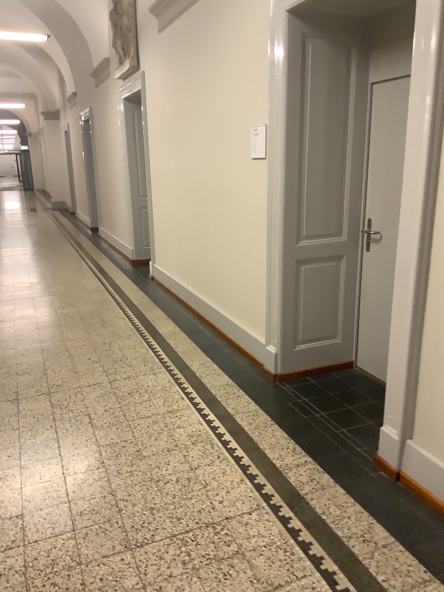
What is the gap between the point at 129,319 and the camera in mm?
4758

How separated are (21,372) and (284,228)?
2199 mm

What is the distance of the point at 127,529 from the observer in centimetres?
208

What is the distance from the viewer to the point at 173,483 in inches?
93.3

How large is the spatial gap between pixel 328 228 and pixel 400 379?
1.38 m

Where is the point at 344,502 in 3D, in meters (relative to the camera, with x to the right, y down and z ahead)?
(0.56, 0.96, 2.21)

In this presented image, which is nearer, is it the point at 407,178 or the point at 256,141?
the point at 407,178

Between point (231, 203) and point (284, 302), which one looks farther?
point (231, 203)

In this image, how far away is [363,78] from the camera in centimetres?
311

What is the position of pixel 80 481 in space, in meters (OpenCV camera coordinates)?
(-0.68, 0.93, 2.39)

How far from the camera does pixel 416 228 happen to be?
204 centimetres

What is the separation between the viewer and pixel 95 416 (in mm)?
2992

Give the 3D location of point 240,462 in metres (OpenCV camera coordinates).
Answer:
(0.10, 0.89, 2.52)

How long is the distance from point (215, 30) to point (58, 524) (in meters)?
3.60

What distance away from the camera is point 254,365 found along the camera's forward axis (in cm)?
370

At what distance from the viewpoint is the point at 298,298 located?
3.39 meters

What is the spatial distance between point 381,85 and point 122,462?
8.89 feet

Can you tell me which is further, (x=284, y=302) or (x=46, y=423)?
(x=284, y=302)

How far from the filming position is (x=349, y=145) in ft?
10.6

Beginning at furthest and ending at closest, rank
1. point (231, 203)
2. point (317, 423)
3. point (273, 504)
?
1. point (231, 203)
2. point (317, 423)
3. point (273, 504)

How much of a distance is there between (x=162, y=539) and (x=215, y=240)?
2.77 metres

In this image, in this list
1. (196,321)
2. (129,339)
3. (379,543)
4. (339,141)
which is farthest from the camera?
(196,321)

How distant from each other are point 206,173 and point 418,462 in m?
3.02
